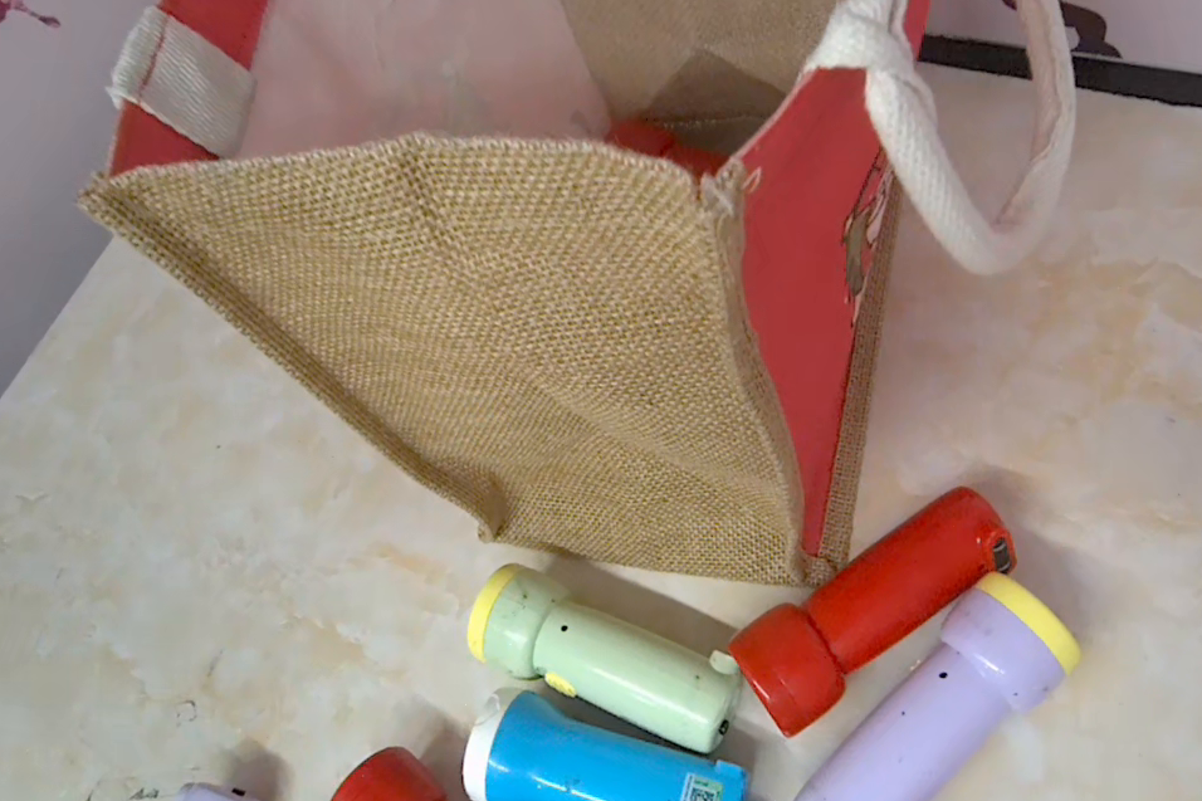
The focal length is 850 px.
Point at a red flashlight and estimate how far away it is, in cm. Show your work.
Position in the image: (795, 650)
Endpoints: (755, 691), (999, 517)
Size in pixels = √((999 − 755)² + (691 − 517)²) = 300 px
Physical size ≈ 11.9 cm
Distance from the camera = focal length × physical size ÷ size in pixels = 850 × 11.9 ÷ 300 = 33.7 cm
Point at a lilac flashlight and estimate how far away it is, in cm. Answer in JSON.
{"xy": [1005, 655], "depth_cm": 31.7}
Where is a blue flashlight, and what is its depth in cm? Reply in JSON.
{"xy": [543, 761], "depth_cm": 35.2}
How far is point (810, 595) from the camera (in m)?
0.387
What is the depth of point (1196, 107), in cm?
41.9
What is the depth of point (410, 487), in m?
0.465
